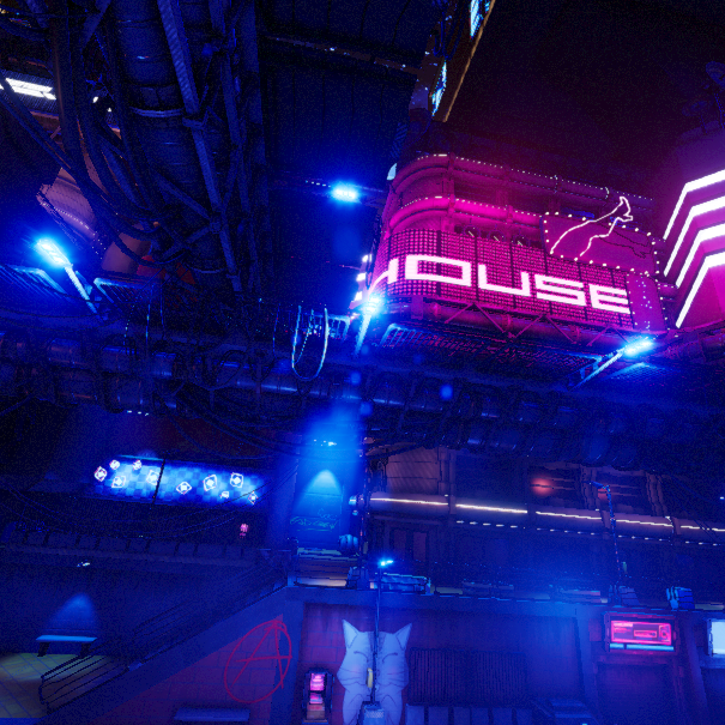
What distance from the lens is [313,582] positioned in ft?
60.9

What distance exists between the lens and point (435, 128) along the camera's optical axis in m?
34.7

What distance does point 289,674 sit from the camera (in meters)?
14.5

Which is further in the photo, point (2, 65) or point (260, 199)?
point (2, 65)

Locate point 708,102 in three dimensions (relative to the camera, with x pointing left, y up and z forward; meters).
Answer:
(-30.61, 22.99, 34.03)

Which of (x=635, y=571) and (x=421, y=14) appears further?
(x=635, y=571)

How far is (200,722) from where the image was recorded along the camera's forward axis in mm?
13640

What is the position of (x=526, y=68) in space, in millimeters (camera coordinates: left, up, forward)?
(-23242, 41610, 54396)

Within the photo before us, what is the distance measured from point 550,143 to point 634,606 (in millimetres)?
69830

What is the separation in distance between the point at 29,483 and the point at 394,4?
90.0 ft

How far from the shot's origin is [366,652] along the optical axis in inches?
607

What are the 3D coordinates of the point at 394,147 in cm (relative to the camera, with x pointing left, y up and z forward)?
(-107, 710, 1269)

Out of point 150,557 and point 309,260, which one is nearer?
point 309,260

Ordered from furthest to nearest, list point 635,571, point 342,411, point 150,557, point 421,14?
point 635,571
point 150,557
point 342,411
point 421,14

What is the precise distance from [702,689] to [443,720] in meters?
12.0

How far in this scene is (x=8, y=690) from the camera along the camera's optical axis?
1487 cm

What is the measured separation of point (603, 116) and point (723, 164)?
77.8 feet

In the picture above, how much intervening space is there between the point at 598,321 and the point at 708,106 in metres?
24.1

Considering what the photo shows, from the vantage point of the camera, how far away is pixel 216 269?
448 inches

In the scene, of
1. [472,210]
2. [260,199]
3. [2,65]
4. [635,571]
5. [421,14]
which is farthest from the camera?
[2,65]

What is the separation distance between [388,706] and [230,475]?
17984 millimetres

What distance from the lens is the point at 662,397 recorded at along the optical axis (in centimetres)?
1370

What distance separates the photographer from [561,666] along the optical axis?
54.1 ft
